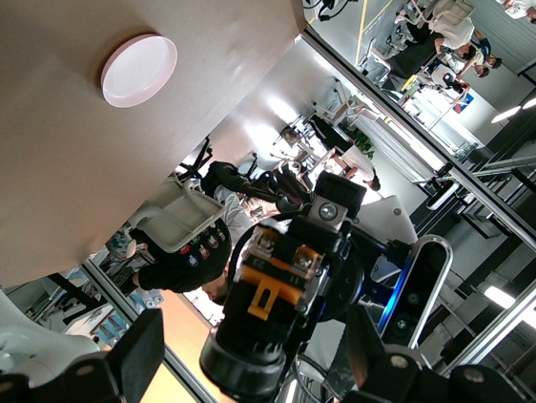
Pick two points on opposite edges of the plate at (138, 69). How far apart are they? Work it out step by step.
Actual span ≈ 18.2 cm
Edge pixels: (107, 100), (168, 39)
Span in the image = √((168 - 107)² + (100 - 39)²) = 86 px
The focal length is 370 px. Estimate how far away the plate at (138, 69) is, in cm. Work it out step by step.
Distance = focal length · actual span / span in the image = 370 · 18.2 / 86 = 78.3 cm
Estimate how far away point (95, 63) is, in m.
0.683
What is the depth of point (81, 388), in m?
0.099
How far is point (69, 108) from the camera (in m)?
0.716
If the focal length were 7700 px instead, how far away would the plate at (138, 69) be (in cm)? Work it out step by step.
Distance = focal length · actual span / span in the image = 7700 · 18.2 / 86 = 1629.5 cm
